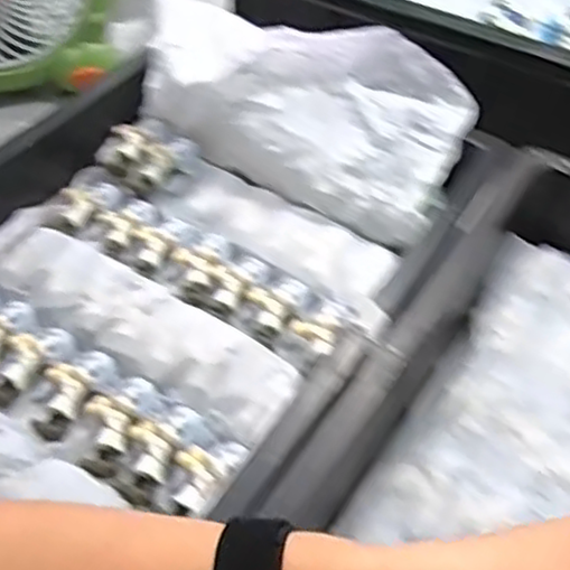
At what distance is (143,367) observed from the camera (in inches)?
20.00

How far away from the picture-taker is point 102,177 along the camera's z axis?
648mm

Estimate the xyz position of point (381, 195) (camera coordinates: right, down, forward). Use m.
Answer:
(0.071, -0.067, 0.576)

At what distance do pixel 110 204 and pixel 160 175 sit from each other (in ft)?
0.159

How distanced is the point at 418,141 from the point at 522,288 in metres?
0.127

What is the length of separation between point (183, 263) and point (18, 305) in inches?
4.87

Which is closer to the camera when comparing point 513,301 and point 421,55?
point 513,301

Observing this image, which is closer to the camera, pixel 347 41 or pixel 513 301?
pixel 513 301

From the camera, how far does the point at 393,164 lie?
1.877 feet

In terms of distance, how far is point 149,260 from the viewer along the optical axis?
0.592m

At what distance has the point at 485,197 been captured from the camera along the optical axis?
0.529 m

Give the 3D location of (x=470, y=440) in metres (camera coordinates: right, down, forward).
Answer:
(0.108, 0.090, 0.473)

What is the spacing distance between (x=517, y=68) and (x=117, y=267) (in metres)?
0.361

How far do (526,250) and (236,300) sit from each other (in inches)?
8.50

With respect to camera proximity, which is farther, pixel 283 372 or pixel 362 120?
pixel 362 120

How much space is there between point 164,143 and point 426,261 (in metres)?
0.265

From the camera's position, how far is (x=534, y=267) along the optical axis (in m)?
0.572

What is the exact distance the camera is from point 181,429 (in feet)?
1.563

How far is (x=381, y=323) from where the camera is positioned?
45.3 cm

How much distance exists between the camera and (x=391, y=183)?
571 millimetres

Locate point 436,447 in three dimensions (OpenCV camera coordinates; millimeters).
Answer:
(87, 94, 469)
